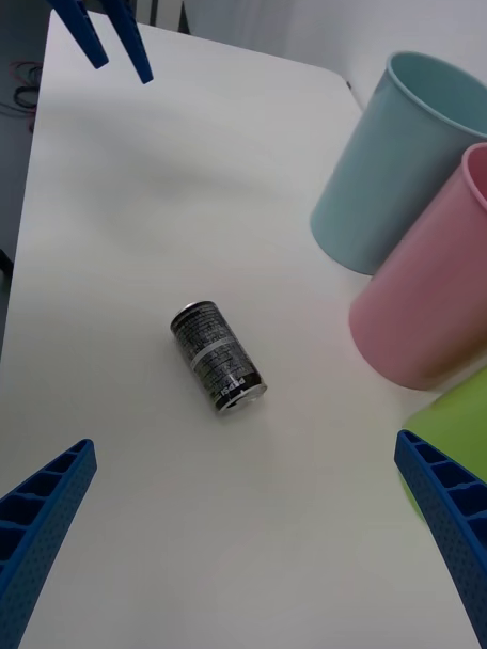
Distance (the can located at (216, 357), the spot at (471, 326)) (cm): 23.9
distance from camera to the can located at (216, 357) (cm): 37.9
distance between the spot at (88, 628) and the spot at (108, 602) (cm): 1.8
depth to the spot at (88, 628) (cm): 28.2
measured distance the spot at (401, 558) to the spot at (144, 472) (cm): 24.3
